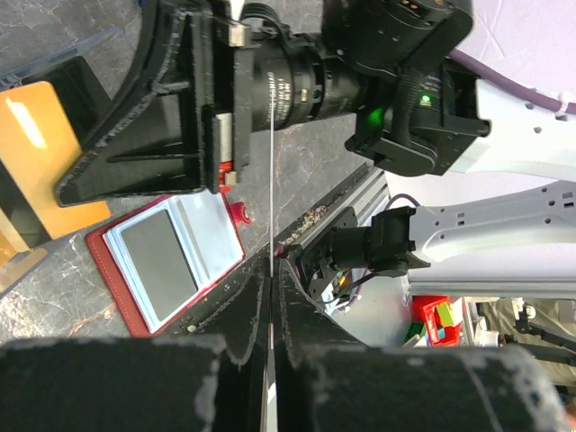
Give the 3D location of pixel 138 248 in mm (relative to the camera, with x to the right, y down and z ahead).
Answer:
(-125, 27, 320)

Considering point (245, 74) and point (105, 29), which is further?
point (105, 29)

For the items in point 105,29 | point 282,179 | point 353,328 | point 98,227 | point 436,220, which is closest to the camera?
point 98,227

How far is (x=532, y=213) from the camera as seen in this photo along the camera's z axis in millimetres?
401

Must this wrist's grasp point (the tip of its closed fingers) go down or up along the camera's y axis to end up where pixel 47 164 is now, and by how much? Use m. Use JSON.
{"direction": "up", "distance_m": 0.046}

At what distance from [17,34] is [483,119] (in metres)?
0.327

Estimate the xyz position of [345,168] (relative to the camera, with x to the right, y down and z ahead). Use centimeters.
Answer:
(10.0, -8.3, 69.2)

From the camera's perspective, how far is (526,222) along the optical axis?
0.404 meters

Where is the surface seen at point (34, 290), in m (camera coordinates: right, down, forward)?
(-0.175, 0.051, 0.261)

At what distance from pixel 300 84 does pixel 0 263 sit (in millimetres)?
209

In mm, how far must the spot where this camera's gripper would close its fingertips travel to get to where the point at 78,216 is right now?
136

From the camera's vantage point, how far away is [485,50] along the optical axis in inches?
26.13

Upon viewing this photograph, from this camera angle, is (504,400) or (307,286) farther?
(307,286)

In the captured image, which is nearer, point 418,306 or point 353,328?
point 353,328

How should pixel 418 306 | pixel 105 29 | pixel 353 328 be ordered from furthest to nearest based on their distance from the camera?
pixel 418 306 → pixel 353 328 → pixel 105 29

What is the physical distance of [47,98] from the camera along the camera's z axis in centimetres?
19.0

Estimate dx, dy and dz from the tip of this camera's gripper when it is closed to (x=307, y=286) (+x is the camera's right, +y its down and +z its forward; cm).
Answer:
(3.2, 7.8, 38.9)

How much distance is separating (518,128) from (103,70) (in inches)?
12.59

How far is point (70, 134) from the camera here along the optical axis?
0.201m

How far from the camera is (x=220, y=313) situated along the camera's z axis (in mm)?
92

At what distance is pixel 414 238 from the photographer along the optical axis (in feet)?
1.612

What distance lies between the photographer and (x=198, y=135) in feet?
0.690

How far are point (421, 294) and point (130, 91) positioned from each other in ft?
2.784

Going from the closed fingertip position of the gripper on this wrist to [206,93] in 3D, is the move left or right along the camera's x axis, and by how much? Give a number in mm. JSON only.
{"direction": "left", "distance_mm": 36}

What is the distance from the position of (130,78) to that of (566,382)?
5.265ft

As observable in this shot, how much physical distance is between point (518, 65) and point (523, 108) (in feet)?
1.561

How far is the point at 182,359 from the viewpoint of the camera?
32 millimetres
